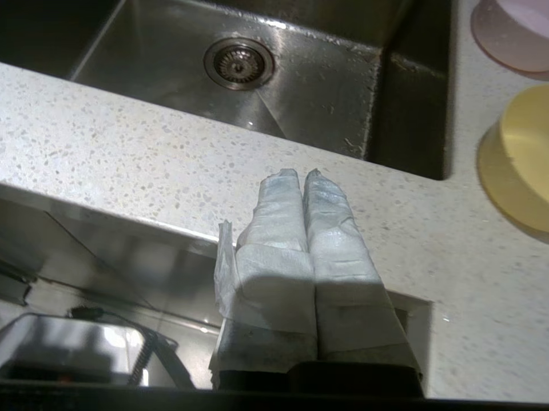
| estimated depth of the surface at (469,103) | 12.6 inches. |
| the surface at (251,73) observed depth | 22.6 inches. |
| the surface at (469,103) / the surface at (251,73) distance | 13.6 inches. |
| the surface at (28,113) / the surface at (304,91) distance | 15.4 inches. |
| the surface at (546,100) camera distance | 11.2 inches. |
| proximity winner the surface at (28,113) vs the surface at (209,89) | The surface at (28,113). |
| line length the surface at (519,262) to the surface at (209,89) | 17.9 inches. |
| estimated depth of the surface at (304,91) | 22.4 inches. |
